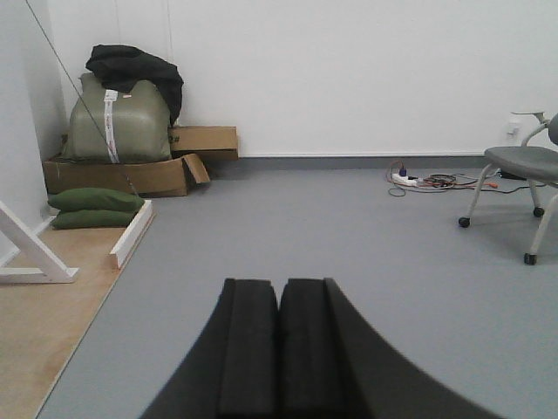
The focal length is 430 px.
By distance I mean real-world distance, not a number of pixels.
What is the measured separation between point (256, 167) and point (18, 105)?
1.645m

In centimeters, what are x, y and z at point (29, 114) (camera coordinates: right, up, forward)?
(-125.0, 40.2, 217.4)

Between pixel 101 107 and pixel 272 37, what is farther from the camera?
pixel 272 37

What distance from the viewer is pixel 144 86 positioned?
9.096ft

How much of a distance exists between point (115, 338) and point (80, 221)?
0.972 metres

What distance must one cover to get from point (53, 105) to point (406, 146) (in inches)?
99.50

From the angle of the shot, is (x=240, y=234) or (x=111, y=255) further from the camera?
(x=240, y=234)

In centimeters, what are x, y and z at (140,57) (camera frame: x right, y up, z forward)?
(-88.9, 88.6, 278.8)

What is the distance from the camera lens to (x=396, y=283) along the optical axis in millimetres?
1825

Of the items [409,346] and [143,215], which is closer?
[409,346]

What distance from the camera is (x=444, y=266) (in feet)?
6.425

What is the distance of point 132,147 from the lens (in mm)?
2604

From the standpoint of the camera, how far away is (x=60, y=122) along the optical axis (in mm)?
3037

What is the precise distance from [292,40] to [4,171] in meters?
1.935

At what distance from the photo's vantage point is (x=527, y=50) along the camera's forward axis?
3048 mm

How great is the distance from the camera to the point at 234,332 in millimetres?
107

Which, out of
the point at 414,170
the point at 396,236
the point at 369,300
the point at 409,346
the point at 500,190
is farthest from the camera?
the point at 414,170

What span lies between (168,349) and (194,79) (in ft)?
6.963

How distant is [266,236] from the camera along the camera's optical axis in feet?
7.298

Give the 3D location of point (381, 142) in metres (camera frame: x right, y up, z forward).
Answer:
(0.771, 0.396, 3.269)

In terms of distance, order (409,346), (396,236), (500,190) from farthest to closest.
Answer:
(500,190), (396,236), (409,346)

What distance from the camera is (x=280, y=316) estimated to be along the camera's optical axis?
0.380 feet

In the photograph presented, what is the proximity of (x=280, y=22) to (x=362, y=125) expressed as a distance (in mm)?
934
